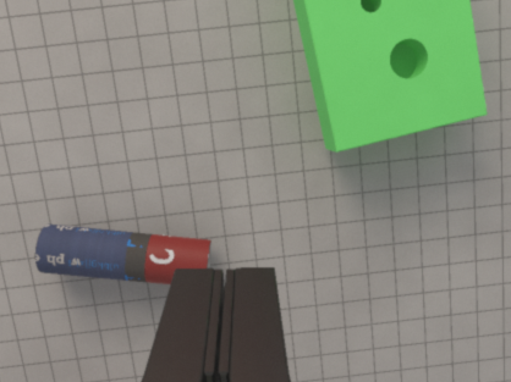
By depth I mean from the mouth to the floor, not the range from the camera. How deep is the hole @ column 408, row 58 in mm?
About 12 millimeters.
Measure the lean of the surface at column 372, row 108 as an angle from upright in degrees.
About 90°.
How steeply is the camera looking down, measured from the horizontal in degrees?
About 82°.
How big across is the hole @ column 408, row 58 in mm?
About 14 millimeters.
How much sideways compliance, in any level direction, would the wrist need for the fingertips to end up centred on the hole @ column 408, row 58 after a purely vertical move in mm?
About 93 millimeters.
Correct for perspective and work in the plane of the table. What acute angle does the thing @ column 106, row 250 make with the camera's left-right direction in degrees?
About 6°.
